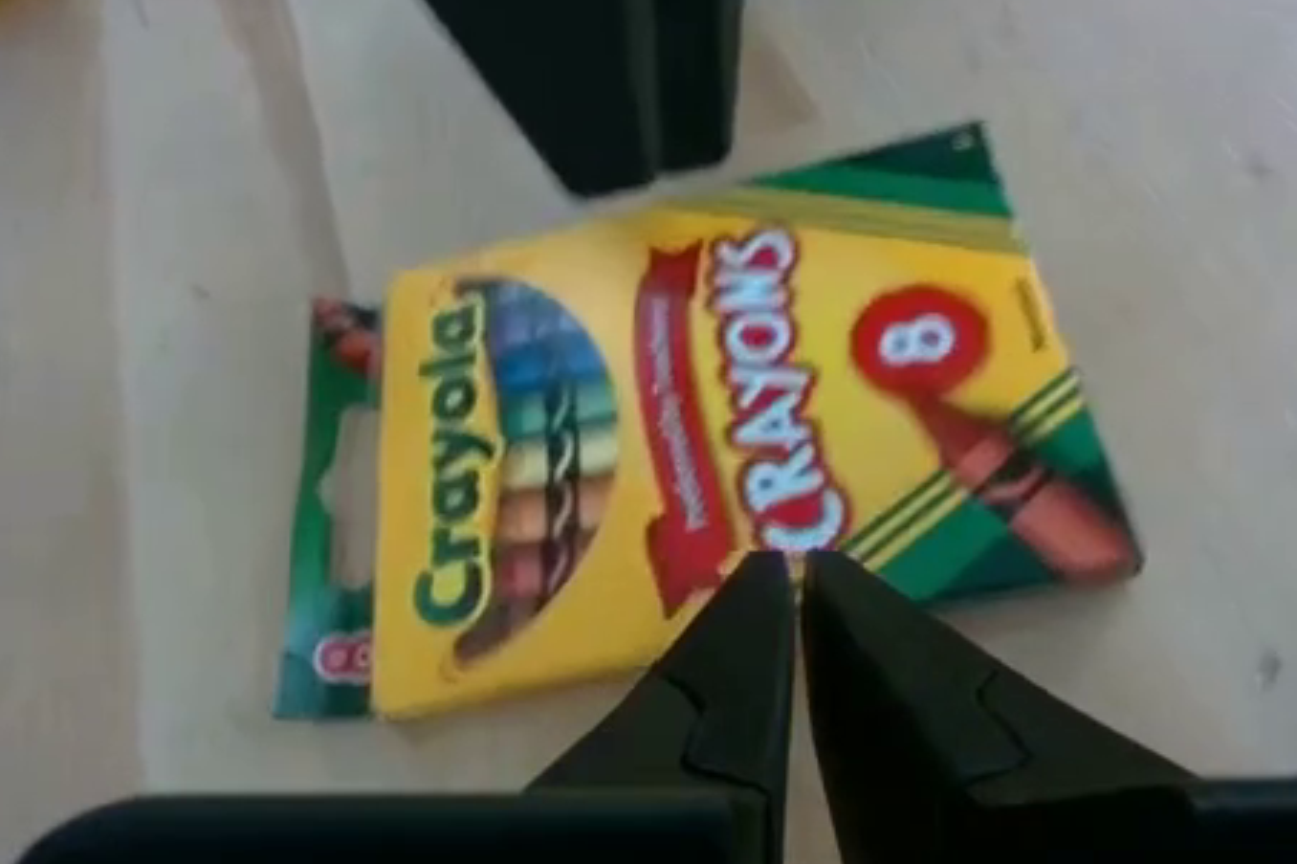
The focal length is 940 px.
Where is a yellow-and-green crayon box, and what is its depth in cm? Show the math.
Location: (741, 371)
Edge pixels: (381, 480), (1063, 348)
Span in the image = √((1063 - 381)² + (480 - 348)²) = 695 px
Real span ≈ 9.4 cm
Distance from the camera = focal length × real span / span in the image = 940 × 9.4 / 695 = 12.7 cm
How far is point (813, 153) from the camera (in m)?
0.155
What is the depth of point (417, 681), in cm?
12.0
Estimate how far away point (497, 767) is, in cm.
11.9
